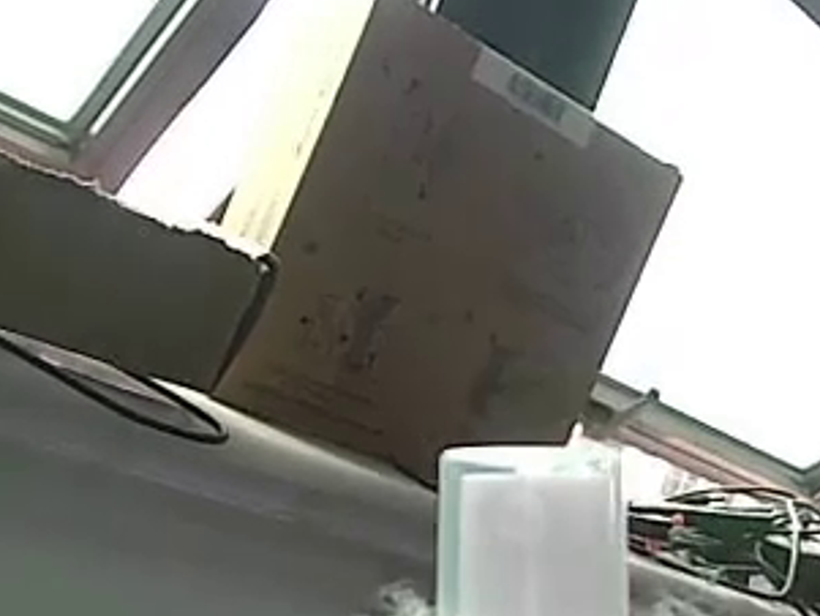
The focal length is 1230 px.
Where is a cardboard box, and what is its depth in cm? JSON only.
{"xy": [459, 224], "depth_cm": 55.6}
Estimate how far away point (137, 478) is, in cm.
46.4
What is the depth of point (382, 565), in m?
0.542
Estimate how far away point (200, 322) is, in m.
0.421
